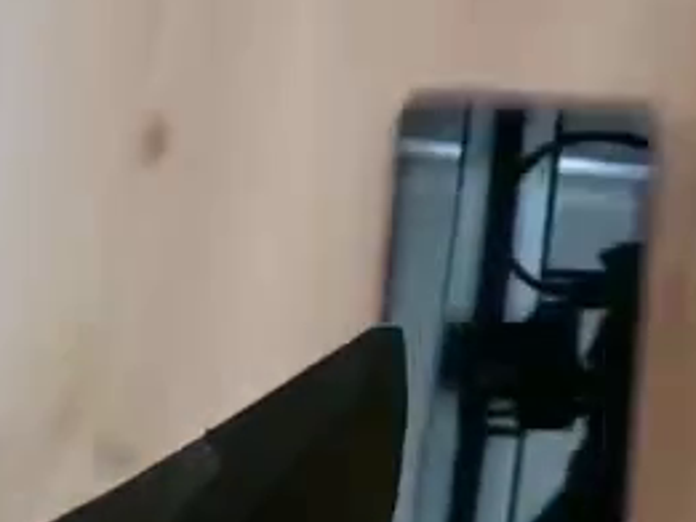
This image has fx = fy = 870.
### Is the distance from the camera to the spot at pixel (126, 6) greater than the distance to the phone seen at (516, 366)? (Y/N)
Y

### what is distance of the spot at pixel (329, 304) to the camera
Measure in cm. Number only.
25.6

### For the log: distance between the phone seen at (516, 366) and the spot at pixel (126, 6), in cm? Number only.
16.3

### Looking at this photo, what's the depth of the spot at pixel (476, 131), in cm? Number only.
24.3

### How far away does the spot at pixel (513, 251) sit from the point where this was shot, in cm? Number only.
23.7

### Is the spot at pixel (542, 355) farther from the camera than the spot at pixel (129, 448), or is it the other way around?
spot at pixel (129, 448)

